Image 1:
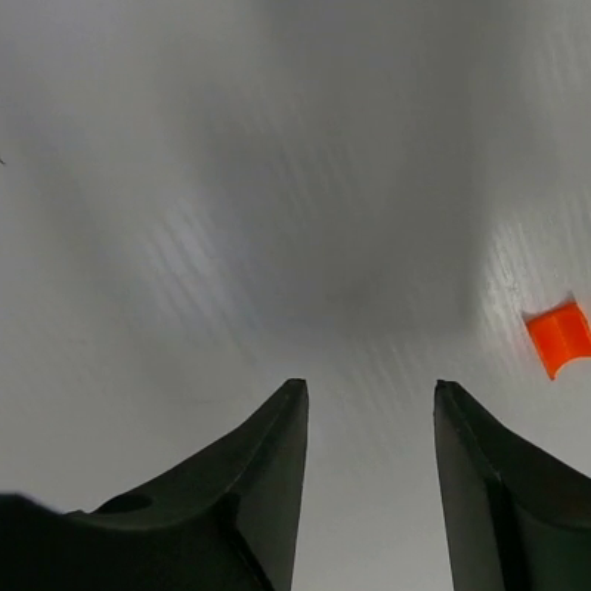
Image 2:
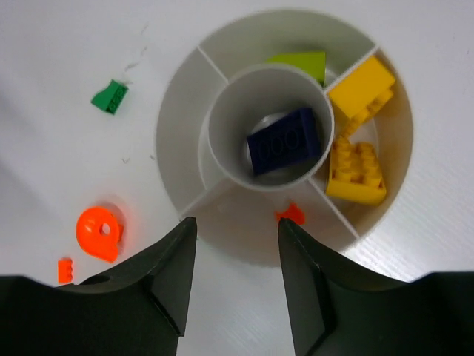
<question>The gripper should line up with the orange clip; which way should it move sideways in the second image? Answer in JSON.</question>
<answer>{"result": "left"}</answer>
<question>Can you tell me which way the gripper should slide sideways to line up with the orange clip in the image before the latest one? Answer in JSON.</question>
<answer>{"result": "right"}</answer>
